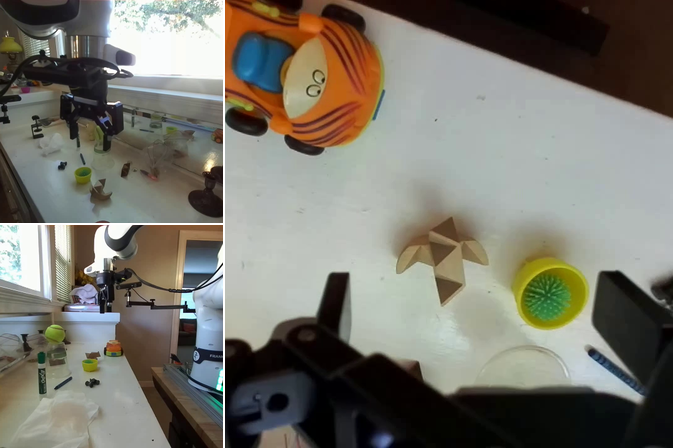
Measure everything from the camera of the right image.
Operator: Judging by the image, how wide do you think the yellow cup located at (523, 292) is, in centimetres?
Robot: 5.6cm
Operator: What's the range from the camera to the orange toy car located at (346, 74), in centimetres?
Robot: 27.1cm
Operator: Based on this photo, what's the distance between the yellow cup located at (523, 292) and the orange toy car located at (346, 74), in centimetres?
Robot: 21.6cm
